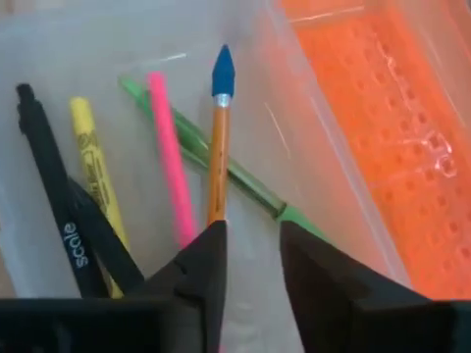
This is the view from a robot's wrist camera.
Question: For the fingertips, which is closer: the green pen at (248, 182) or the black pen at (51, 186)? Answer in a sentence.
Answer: Comparing the green pen at (248, 182) with the black pen at (51, 186), the fingertips are nearer to the green pen.

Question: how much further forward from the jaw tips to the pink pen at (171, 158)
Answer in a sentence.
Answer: Moving straight along its axis, the tool tip reaches the level of the pink pen at (171, 158) after 4.6cm.

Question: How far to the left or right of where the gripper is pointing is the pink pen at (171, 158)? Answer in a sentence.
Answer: The left/right gap between the gripper fingers and the pink pen at (171, 158) measures 3.5cm left.

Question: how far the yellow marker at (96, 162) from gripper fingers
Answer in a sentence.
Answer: The gap between the jaw tips and the yellow marker at (96, 162) is about 7.5cm.

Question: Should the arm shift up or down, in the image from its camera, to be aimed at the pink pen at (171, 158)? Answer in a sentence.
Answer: For the fingers to point right at the pink pen at (171, 158), the wrist-cam view says move up.

